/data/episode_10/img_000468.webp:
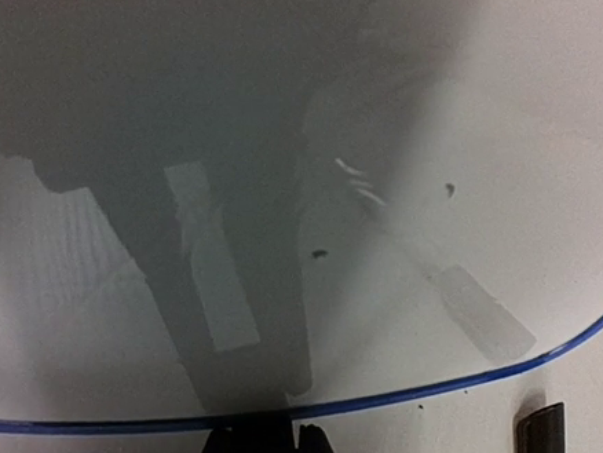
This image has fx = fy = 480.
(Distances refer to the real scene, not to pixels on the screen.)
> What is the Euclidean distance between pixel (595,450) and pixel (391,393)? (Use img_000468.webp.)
approx 3.4 inches
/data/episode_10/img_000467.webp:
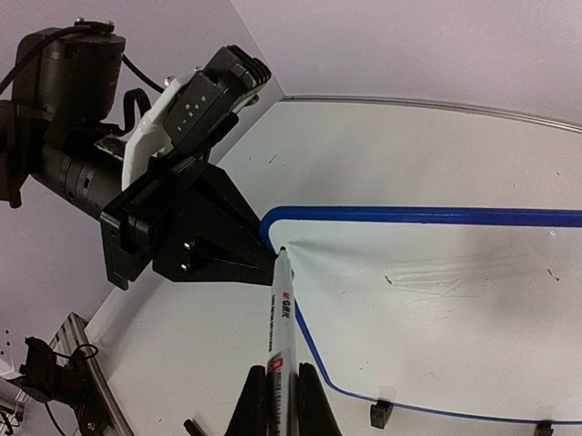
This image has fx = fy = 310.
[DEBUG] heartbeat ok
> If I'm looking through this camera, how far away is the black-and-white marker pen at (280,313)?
The black-and-white marker pen at (280,313) sits about 4.6 inches away.
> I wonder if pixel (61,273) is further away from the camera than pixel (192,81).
yes
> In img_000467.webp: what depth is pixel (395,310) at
Roughly 6.6 inches from the viewpoint.
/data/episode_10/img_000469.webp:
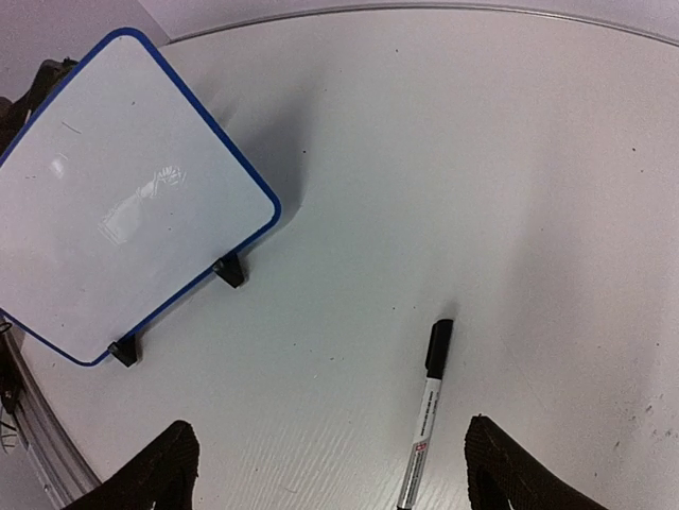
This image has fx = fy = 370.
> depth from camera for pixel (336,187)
About 13.1 inches.
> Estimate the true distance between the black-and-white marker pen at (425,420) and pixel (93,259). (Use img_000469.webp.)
Around 11.7 inches.
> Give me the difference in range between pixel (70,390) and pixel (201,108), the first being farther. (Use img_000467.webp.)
Just about 9.6 inches.
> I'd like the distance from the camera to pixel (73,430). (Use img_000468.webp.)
I'd say 3.8 inches.
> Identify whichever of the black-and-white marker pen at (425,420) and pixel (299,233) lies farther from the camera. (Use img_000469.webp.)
Pixel (299,233), by depth.
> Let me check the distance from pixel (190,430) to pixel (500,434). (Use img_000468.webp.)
Straight line: 3.5 inches.
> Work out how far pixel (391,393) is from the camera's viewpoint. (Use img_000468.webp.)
The camera is 4.7 inches from pixel (391,393).
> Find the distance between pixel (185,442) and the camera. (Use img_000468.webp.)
Depth: 4.1 inches.
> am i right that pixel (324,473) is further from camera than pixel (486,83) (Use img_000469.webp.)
no
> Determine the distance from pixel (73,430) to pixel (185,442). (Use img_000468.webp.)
Estimated: 1.1 inches.
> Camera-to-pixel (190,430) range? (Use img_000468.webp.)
Looks like 4.1 inches.
